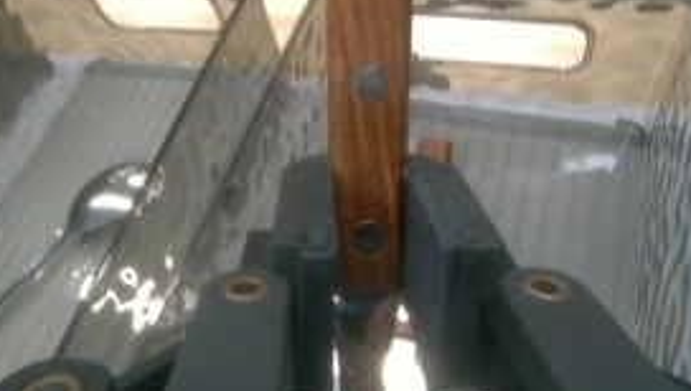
Operator: Measure how much further back pixel column 39, row 255 is relative to pixel column 74, row 331. [centimeters]
Robot: 11.1 cm behind.
Operator: How far does the camera sit from pixel column 44, row 326? [centimeters]
Robot: Roughly 26.7 cm from the viewpoint.
Operator: What is the direct line distance between pixel column 74, row 331 and pixel column 379, row 133? [centimeters]
Robot: Straight line: 14.6 cm.
Operator: distance camera pixel column 628, row 217
[centimeters]
Robot: Depth: 24.8 cm.
Operator: If you measured from the camera, would pixel column 379, row 133 or pixel column 550, row 194 be closer?
Robot: The nearer one is pixel column 379, row 133.
